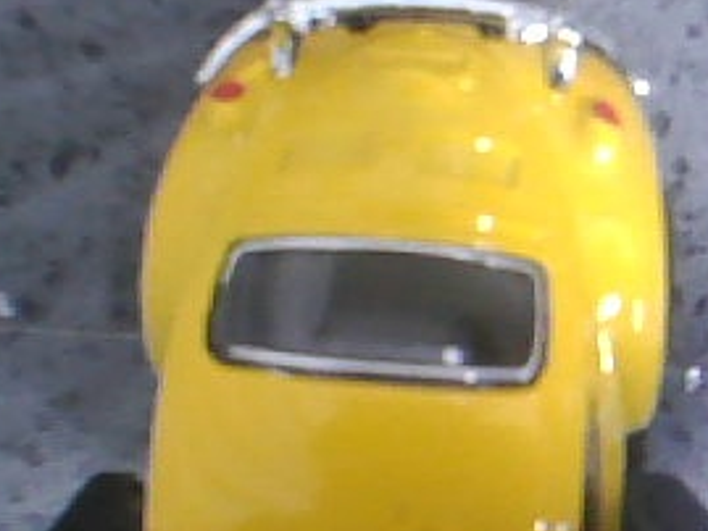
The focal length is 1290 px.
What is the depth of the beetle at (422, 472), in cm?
10.0
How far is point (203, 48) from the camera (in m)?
0.130
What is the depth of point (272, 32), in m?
0.113
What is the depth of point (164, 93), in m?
0.132
